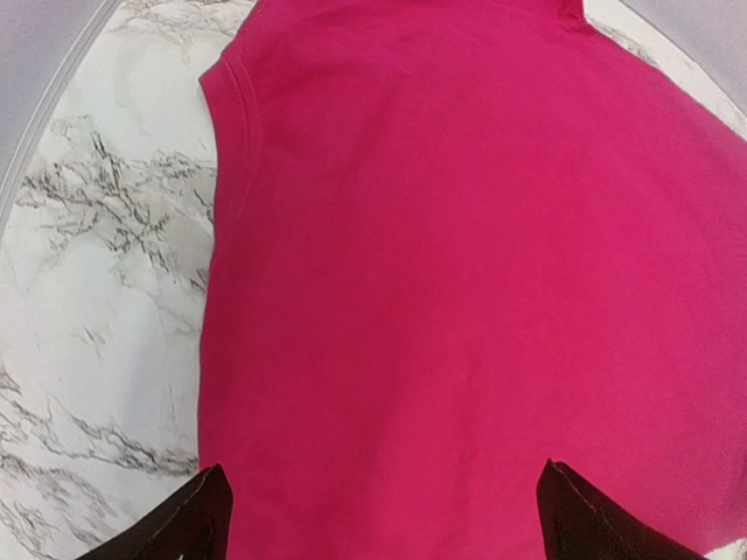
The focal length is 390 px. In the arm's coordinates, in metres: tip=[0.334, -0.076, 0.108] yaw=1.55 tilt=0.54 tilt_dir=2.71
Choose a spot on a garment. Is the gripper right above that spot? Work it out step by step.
Garment: pixel (479, 268)
Where the gripper would land: (339, 407)
Gap right in the image ≈ 0.078 m
Gap up in the image ≈ 0.069 m
Image right, in the arm's axes = (cos(yaw), sin(yaw)) = (cos(1.55), sin(1.55)) = (0.021, 1.000)
Image up, in the arm's axes = (-sin(yaw), cos(yaw)) = (-1.000, 0.021)
Move = gap right * image right + gap up * image up = 0.078 * (0.021, 1.000) + 0.069 * (-1.000, 0.021) = (-0.067, 0.079) m
New position = tip + move = (0.334, -0.076) + (-0.067, 0.079) = (0.267, 0.003) m
Distance to move = sqrt((-0.067)^2 + 0.079^2) = 0.104 m
Lined up (within 0.02 m)? 0.104 >= 0.02, so no
